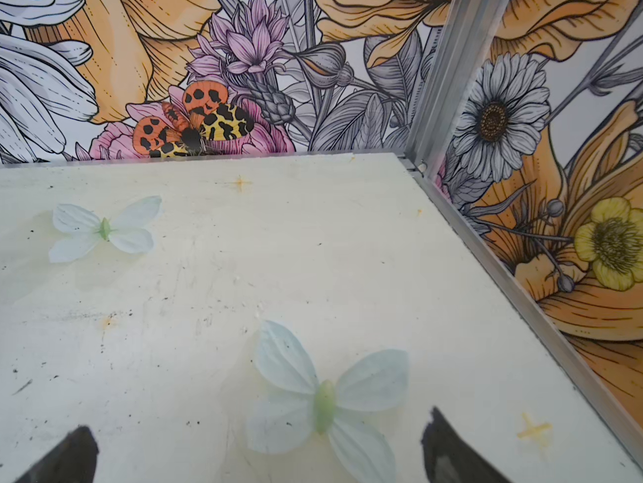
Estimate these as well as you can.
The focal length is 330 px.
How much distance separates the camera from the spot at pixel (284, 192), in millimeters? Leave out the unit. 362
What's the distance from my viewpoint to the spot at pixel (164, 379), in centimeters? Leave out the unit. 20
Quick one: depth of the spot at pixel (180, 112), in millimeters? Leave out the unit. 387
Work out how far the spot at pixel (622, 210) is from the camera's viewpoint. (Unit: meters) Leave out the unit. 0.30
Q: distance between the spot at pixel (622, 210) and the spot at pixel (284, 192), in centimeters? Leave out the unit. 27
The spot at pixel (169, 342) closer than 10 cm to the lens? No.
